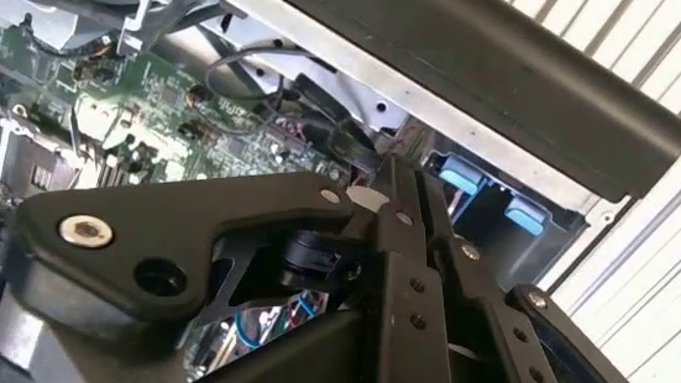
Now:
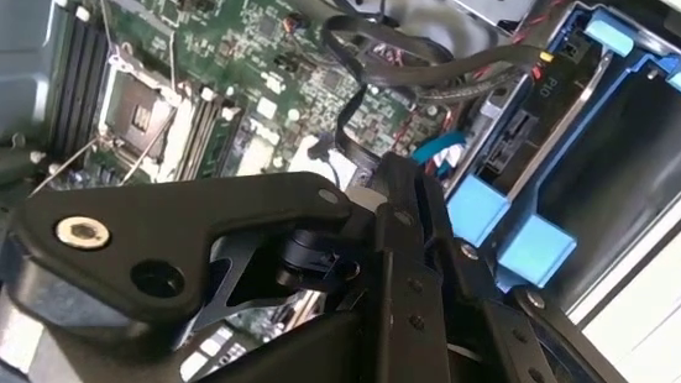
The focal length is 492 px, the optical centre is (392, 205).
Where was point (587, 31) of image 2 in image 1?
[442, 175]
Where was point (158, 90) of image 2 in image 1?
[58, 153]
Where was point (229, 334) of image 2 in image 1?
hidden
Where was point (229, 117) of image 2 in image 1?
[136, 183]
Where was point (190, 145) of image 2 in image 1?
hidden
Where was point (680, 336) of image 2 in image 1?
hidden
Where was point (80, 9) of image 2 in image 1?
out of view
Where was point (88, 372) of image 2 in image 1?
on the gripper
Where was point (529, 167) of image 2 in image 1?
hidden
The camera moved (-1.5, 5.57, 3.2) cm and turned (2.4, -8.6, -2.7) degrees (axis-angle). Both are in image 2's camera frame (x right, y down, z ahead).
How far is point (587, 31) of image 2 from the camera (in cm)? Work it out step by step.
Match in image 1: (442, 175)
Lens distortion: small
Without the rotation = (442, 175) rotated by (-2.4, 8.6, 2.7) degrees = (519, 199)
Parallax in y = 199 - 31 = 168 px
Pixels from centre = 199 - 205 = -6 px
Depth = (focal length * move down - pixels from centre * move ahead) / parallax = (492 * 5.57 - (-6) * 3.2) / 168 = (2740.44 - (-19.2)) / 168 = 2759.64 / 168 = 16.4 cm
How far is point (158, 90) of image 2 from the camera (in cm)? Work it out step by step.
Match in image 1: (58, 153)
Lens distortion: small
Without the rotation = (58, 153) rotated by (-2.4, 8.6, 2.7) degrees = (160, 165)
Parallax in y = 165 - 90 = 75 px
Pixels from centre = 165 - 205 = -40 px
Depth = (focal length * move down - pixels from centre * move ahead) / parallax = (492 * 5.57 - (-40) * 3.2) / 75 = (2740.44 - (-128)) / 75 = 2868.44 / 75 = 38.2 cm
